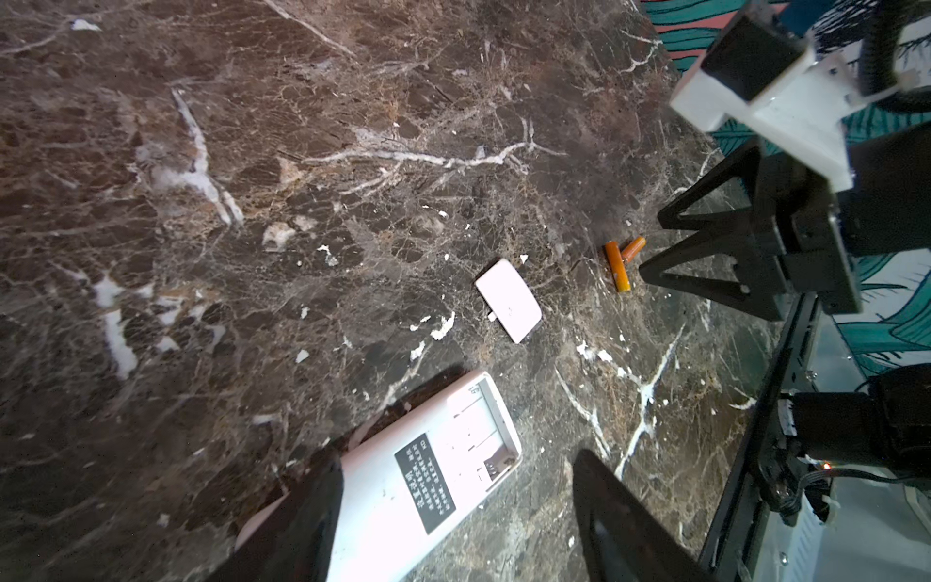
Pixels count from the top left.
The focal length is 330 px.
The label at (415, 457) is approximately 17 mm in width.
